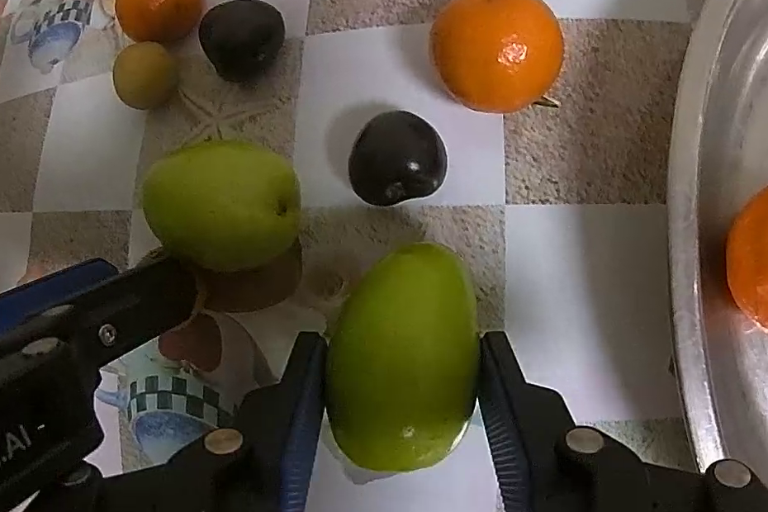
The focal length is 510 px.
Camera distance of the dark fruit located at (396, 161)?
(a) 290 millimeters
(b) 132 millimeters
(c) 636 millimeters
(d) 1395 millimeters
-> b
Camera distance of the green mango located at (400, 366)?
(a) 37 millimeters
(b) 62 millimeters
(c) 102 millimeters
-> c
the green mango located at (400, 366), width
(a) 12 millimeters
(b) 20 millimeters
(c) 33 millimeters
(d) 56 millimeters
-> c
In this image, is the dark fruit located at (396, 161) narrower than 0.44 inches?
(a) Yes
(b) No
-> b
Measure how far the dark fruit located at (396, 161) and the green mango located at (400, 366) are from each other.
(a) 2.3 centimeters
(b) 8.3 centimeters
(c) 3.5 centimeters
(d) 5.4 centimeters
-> d
